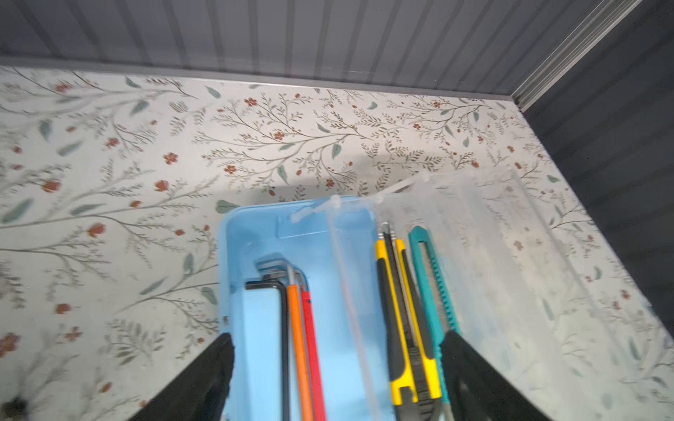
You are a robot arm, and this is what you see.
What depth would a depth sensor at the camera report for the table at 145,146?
12.2 in

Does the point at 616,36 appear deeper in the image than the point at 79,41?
yes

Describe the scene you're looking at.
An open light blue plastic box with a clear lid sits on a surface covered in a floral pattern of leaves and small orange-red flowers. Inside it are several long, thin tools, including orange, red, black, yellow and teal ones. A grey ridged panel runs along the back, and two dark, blurry gripper fingers reach in from the bottom.

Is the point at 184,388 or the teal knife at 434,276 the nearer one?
the point at 184,388

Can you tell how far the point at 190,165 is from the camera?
12.3 in

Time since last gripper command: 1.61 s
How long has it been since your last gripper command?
1.61 s

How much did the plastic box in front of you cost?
Can't tell from the photo.

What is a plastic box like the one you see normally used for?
It is normally used for storing and carrying small items such as pens and tools.

